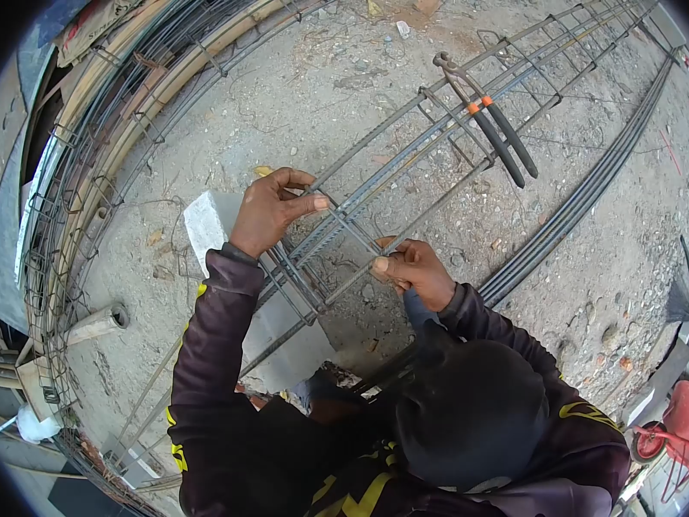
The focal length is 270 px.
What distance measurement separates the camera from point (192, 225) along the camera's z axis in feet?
1.242

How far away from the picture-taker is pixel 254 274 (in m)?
0.288

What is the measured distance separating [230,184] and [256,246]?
347 millimetres

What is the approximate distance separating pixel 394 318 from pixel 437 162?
1.148 ft

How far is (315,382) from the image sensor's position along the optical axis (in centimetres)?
54.5

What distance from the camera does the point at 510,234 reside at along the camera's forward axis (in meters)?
0.508

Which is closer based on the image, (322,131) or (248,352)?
(248,352)

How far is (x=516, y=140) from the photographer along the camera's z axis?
0.284 meters

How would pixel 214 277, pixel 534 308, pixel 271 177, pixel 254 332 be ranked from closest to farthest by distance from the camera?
pixel 214 277 < pixel 271 177 < pixel 254 332 < pixel 534 308

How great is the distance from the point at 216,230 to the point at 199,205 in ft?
0.178

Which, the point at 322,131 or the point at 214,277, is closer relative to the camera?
the point at 214,277

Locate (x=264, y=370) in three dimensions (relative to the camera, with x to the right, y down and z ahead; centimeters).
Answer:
(-13.3, 18.0, 39.2)

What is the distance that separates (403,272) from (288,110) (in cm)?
45.6

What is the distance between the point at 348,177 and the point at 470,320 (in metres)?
0.364

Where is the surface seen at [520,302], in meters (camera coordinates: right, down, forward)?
(0.416, 0.103, 0.520)

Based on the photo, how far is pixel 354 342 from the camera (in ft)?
1.902

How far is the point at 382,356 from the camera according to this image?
0.577 m

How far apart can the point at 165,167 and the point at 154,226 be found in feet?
0.528

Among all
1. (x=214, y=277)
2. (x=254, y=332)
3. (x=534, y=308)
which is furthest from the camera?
(x=534, y=308)

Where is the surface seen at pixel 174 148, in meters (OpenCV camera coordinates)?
(-0.459, -0.295, 0.560)

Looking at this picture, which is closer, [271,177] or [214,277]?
[214,277]

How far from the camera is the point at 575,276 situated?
48.9 cm

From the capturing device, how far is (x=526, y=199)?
491mm
